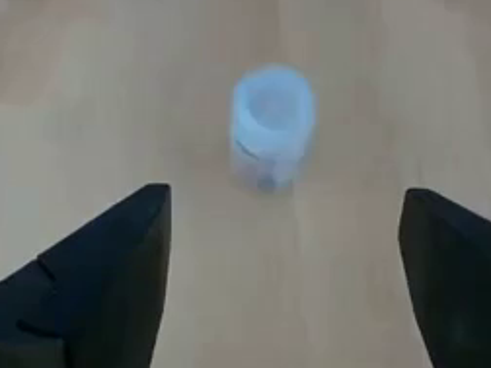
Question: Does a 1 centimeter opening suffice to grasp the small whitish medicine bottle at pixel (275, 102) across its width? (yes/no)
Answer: No.

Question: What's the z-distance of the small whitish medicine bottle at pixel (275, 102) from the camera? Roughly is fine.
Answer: 24 centimeters.

